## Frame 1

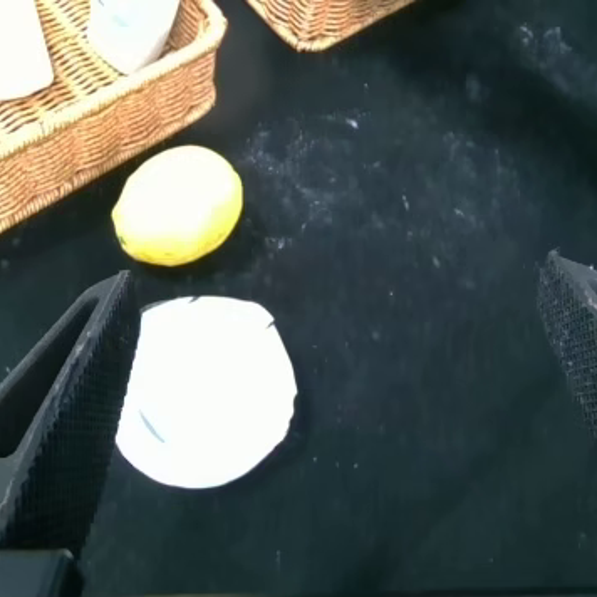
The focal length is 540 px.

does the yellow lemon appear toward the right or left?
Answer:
left
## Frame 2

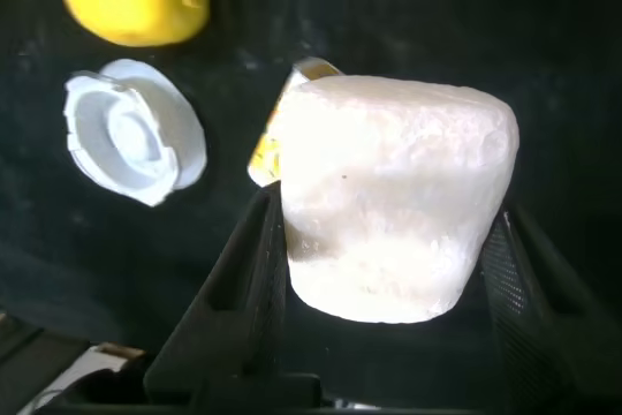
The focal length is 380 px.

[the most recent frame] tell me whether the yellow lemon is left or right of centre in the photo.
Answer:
left
